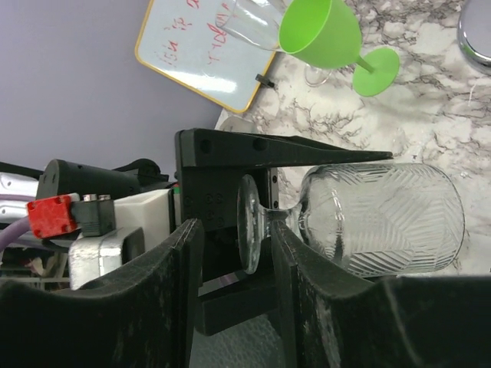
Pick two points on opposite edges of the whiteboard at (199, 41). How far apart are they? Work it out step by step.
True span ~ 26.4 cm
Edges: (146, 13), (258, 73)
Span in the image = sqrt((258 - 146)**2 + (73 - 13)**2) = 127 px
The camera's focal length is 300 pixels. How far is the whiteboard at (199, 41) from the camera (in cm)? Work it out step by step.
Distance = focal length * true span / span in the image = 300 * 26.4 / 127 = 62.4 cm
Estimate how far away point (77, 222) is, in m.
0.138
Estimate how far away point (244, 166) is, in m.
0.179
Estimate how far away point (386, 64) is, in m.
0.441
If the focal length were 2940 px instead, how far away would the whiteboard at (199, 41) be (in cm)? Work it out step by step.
Distance = focal length * true span / span in the image = 2940 * 26.4 / 127 = 611.1 cm
